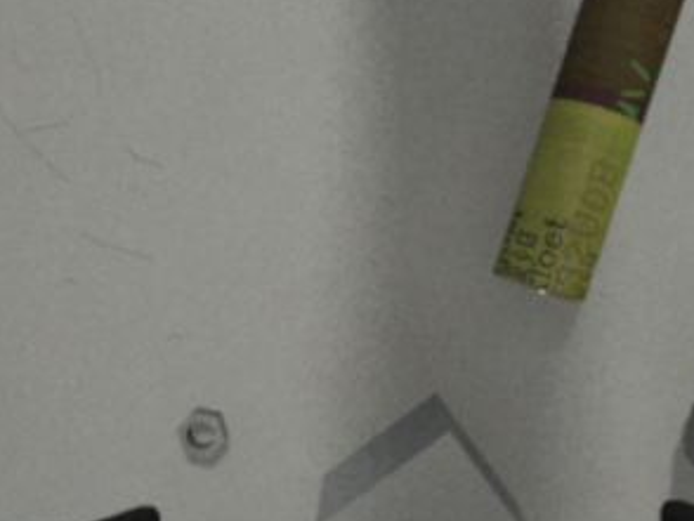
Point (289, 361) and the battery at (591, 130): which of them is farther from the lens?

Point (289, 361) is more distant.

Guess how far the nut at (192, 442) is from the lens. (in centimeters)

Maybe 19.8 cm.

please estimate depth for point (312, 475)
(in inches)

Estimated at 7.9 in.

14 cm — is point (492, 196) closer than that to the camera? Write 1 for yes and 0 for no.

0

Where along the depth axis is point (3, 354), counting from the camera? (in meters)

Maybe 0.200 m.

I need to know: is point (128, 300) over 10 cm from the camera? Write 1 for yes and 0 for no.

1

